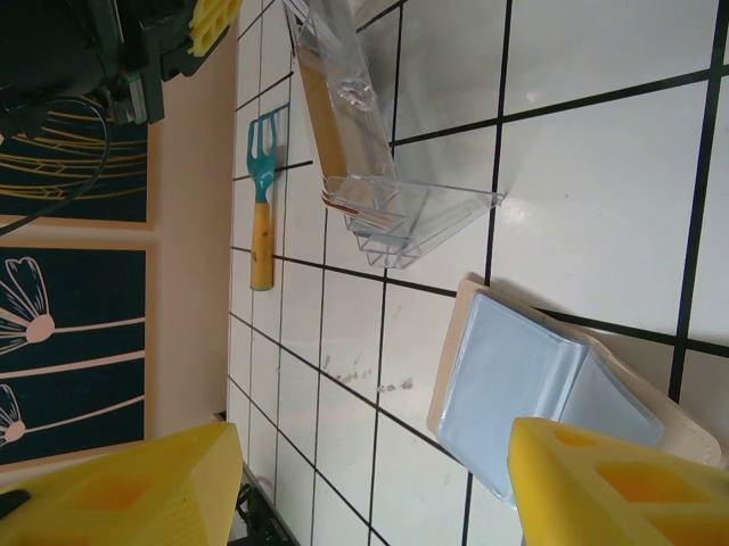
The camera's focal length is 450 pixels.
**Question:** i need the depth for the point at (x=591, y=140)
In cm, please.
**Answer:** 20.0 centimetres

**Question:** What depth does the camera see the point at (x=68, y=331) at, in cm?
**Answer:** 64.4 centimetres

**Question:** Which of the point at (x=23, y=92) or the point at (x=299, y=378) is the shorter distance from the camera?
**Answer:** the point at (x=23, y=92)

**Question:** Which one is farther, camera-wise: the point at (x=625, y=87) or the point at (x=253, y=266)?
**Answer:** the point at (x=253, y=266)

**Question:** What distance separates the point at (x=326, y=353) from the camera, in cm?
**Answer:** 42.0 centimetres

